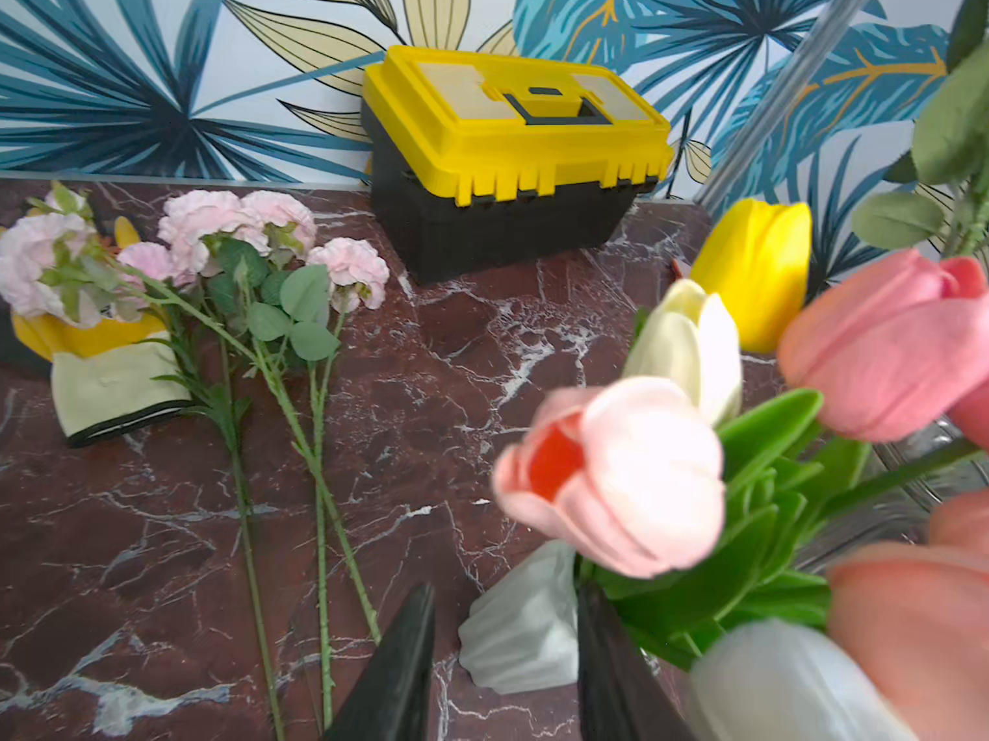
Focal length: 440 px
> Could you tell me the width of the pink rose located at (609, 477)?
approx. 37 mm
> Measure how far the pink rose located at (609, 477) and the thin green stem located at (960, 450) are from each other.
approx. 115 mm
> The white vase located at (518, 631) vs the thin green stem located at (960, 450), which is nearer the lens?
the thin green stem
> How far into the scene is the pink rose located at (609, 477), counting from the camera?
approx. 65 mm
